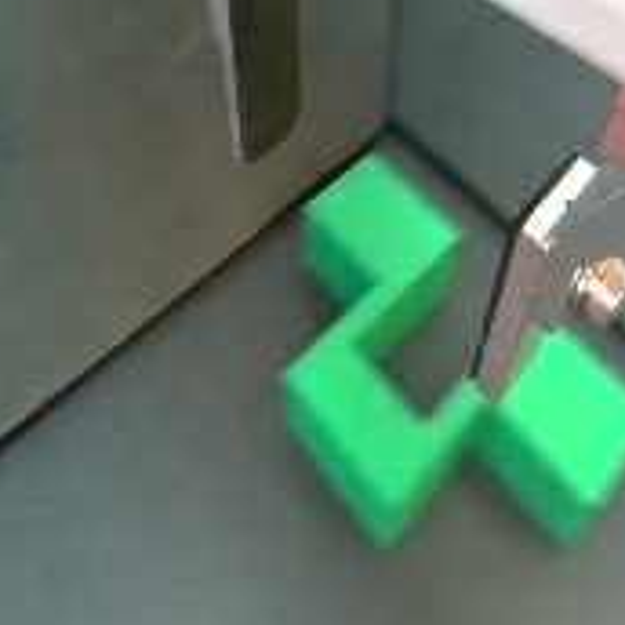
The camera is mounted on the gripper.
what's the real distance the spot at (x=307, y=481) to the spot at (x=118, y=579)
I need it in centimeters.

roughly 8.0 centimeters

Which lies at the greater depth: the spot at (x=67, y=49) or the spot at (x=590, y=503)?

the spot at (x=67, y=49)

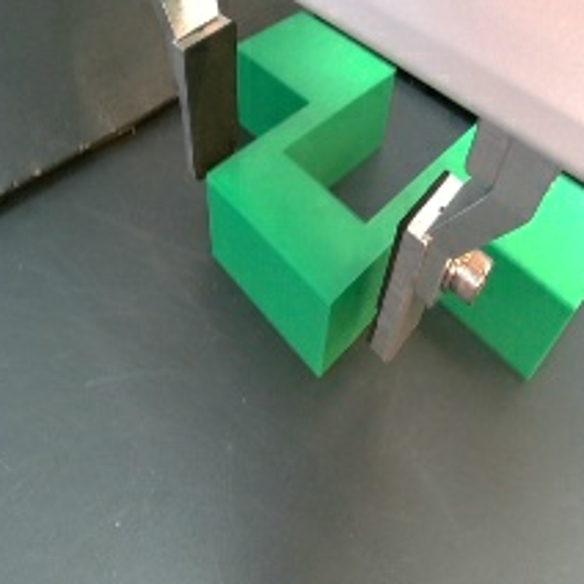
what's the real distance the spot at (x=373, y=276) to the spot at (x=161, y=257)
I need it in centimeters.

roughly 8.5 centimeters

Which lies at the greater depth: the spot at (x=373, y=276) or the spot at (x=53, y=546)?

the spot at (x=373, y=276)

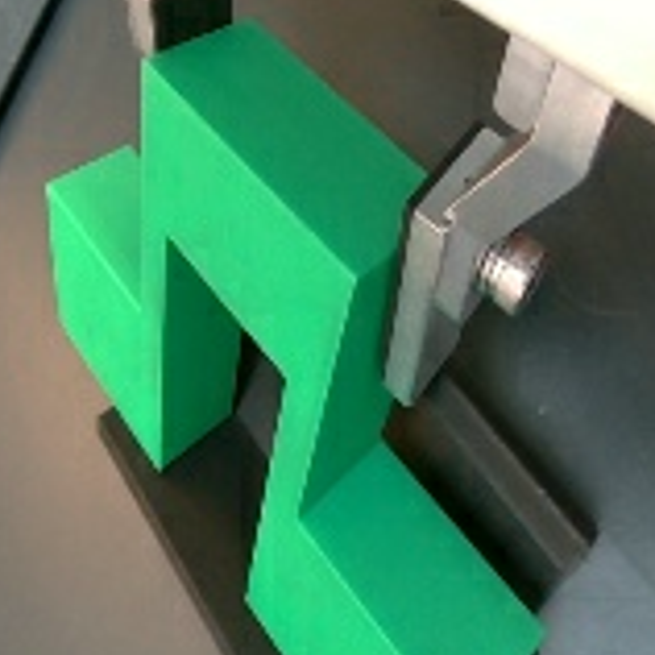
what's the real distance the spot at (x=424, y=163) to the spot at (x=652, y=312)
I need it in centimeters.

roughly 7.2 centimeters

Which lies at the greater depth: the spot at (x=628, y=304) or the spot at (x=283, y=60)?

the spot at (x=628, y=304)

